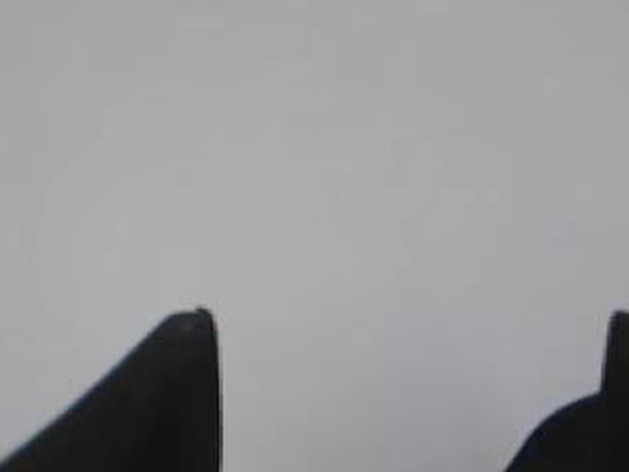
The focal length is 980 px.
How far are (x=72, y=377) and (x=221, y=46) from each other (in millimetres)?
149

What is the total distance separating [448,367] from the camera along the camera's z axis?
0.366 metres

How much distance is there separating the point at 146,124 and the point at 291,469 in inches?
5.87

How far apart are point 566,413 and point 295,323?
0.104 m

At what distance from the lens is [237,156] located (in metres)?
0.399

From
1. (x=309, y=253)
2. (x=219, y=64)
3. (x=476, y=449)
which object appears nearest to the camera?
(x=476, y=449)

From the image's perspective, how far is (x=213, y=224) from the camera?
1.273 feet

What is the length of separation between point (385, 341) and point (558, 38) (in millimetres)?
159

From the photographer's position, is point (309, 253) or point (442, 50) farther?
point (442, 50)

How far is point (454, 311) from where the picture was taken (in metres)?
0.374

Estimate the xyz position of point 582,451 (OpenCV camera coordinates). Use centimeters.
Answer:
(9.5, 7.6, 35.4)

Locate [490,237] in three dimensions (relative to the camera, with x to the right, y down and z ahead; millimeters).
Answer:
(70, 1, 386)

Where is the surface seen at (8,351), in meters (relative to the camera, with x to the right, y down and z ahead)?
(-0.109, 0.040, 0.369)

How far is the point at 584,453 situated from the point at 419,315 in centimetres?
7.6

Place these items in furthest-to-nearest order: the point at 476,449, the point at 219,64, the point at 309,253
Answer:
the point at 219,64 > the point at 309,253 > the point at 476,449

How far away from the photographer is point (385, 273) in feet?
1.247

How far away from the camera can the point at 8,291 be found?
37.7 centimetres

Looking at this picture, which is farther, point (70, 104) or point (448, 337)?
point (70, 104)

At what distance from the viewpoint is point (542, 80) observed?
16.30 inches

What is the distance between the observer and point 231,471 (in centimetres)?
35.2

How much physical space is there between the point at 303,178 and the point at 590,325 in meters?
0.125

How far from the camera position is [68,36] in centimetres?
42.2

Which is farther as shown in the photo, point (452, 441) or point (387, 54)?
point (387, 54)
